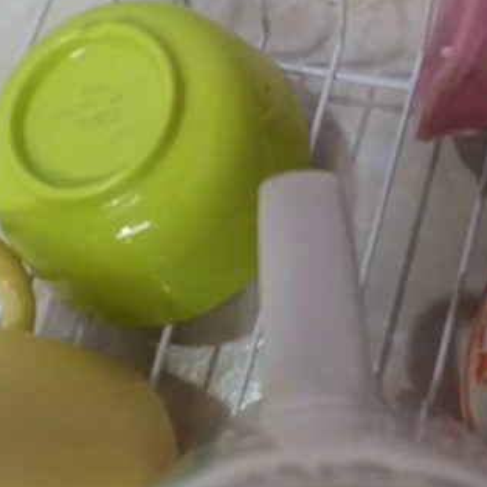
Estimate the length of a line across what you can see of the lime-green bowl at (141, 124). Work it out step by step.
True span ≈ 10.1 cm
Edge pixels: (71, 305), (206, 19)
Apparent span = √((206 − 71)² + (305 − 19)²) = 316 px
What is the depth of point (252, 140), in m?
0.23
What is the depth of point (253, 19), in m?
0.32
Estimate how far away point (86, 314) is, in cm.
26.0
